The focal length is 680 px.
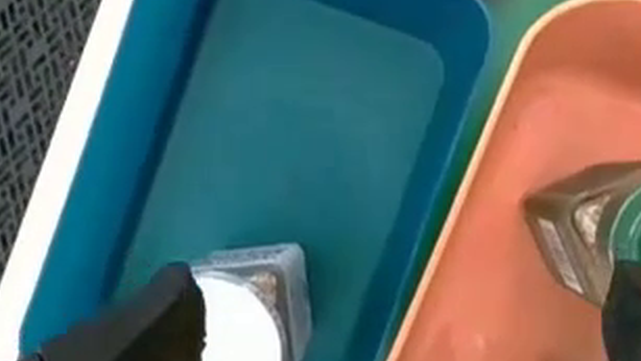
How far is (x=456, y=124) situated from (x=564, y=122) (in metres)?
0.071

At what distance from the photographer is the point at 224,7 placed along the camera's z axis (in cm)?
30.2

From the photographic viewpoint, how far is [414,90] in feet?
0.980

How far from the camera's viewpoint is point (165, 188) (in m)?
0.309

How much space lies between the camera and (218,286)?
197 mm

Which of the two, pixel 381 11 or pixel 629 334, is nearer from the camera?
pixel 629 334

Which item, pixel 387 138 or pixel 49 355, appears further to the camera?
pixel 387 138

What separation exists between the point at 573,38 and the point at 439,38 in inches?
2.38

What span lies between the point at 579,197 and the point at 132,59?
169 millimetres

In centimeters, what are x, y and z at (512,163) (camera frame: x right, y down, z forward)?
(8.5, -0.7, 29.6)

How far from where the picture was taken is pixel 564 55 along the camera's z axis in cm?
26.2

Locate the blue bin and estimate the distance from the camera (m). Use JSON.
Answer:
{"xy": [293, 71], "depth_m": 0.303}

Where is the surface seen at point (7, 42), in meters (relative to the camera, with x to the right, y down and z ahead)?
(-0.270, -0.119, 0.589)

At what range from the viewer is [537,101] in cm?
29.3

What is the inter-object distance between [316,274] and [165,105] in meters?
0.100

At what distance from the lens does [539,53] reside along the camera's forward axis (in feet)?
0.794

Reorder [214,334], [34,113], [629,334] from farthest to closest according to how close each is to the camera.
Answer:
[34,113] > [214,334] > [629,334]

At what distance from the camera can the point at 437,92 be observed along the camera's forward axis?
0.978 ft
